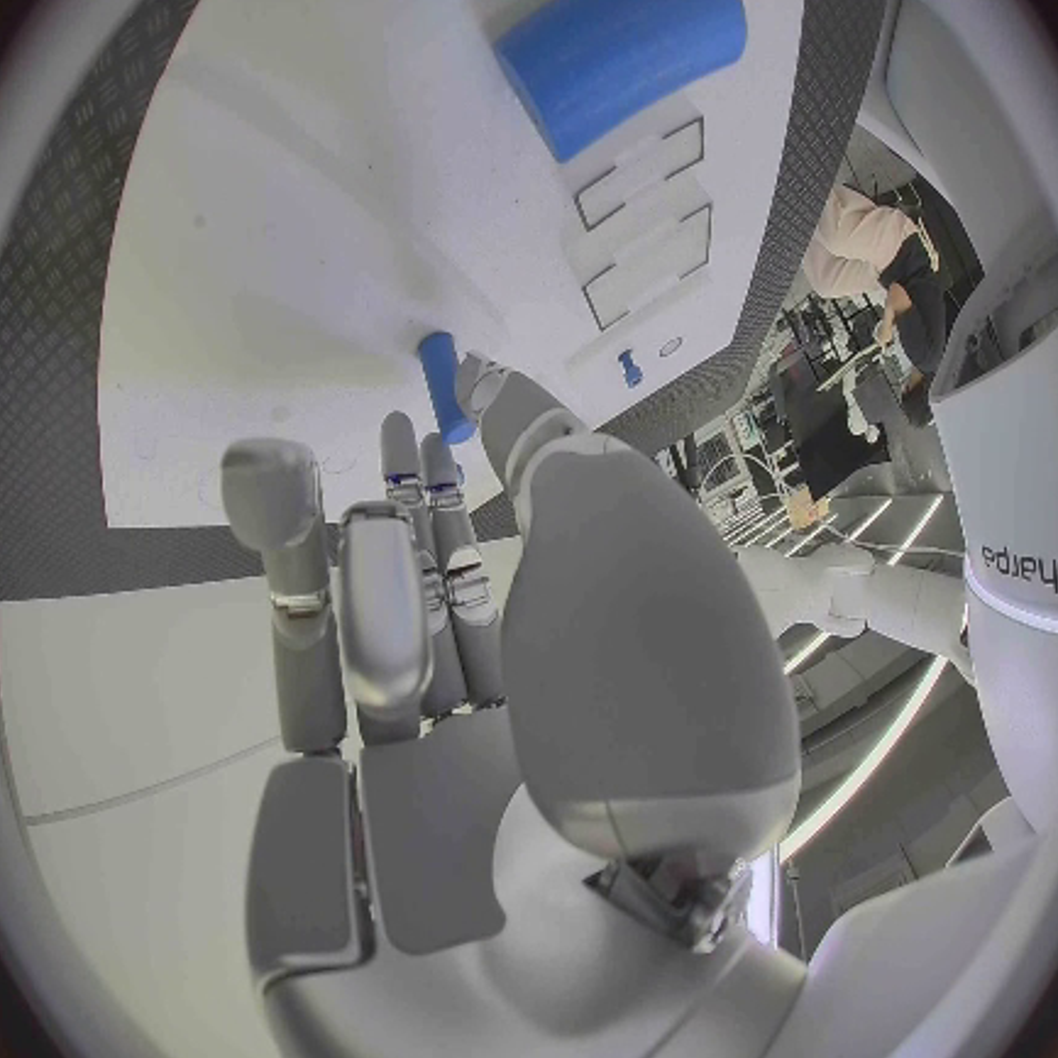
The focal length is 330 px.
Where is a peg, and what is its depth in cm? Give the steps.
Pixel: (443, 384)
Endpoints: (432, 336), (461, 442)
Apparent span = sqrt((461 - 432)^2 + (442 - 336)^2) = 110 px
Physical span ≈ 4.6 cm
Distance = focal length * physical span / apparent span = 330 * 4.6 / 110 = 13.8 cm
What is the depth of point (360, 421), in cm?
17.8
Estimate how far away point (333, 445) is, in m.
0.184
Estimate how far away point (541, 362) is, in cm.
21.0
